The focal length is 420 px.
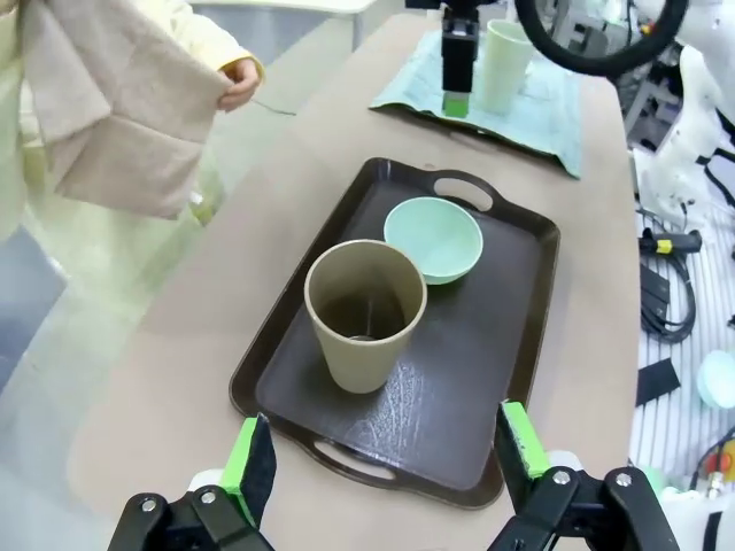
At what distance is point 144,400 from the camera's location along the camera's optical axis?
1.308 feet

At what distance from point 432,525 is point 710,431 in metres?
0.597

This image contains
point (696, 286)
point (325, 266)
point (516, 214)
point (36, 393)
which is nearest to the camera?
point (325, 266)

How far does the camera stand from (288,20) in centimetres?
266.3

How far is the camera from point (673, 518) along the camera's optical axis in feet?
1.292

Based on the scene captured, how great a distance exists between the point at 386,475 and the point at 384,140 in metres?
0.485

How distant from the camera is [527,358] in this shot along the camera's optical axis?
0.434 m

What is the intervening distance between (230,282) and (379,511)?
1.004 ft

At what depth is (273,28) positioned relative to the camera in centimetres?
257.4

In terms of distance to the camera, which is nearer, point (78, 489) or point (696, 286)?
point (78, 489)

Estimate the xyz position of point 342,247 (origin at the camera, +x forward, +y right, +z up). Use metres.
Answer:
(0.316, -0.018, 0.028)

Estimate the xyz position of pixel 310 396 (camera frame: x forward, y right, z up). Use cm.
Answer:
(41.4, -5.7, -11.6)

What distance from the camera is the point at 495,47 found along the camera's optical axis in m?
0.557

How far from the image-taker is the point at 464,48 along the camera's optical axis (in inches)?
11.82

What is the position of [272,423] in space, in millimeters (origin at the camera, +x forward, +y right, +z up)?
(385, -91, -136)

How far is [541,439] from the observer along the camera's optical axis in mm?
405

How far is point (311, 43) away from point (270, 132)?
3.365ft

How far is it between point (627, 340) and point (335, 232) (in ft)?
1.340

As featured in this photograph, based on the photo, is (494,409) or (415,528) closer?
(415,528)

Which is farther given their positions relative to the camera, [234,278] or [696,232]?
[696,232]

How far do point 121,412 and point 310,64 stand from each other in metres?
2.451

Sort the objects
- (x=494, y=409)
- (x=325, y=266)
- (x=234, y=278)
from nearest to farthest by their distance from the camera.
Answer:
(x=325, y=266)
(x=494, y=409)
(x=234, y=278)

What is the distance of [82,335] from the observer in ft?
4.420
